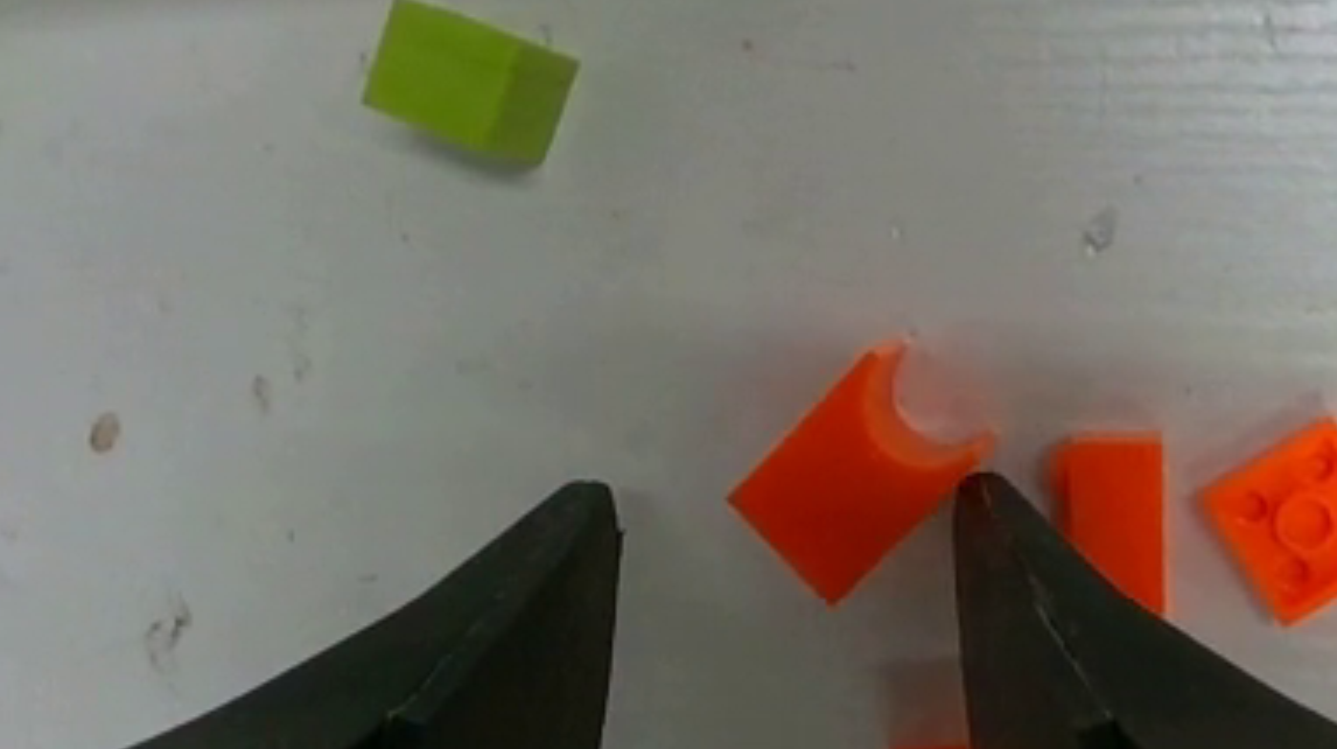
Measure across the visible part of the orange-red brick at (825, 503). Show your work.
Physical span ~ 2.0 cm
Endpoints: (777, 552), (911, 418)
Apparent span = sqrt((911 - 777)**2 + (552 - 418)**2) = 190 px
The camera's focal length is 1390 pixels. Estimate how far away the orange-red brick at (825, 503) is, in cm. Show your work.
Depth = focal length * physical span / apparent span = 1390 * 2.0 / 190 = 14.6 cm
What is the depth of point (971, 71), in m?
0.151
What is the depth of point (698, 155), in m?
0.158
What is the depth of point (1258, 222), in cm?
14.5
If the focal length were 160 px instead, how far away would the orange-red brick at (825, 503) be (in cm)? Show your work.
Depth = focal length * physical span / apparent span = 160 * 2.0 / 190 = 1.7 cm
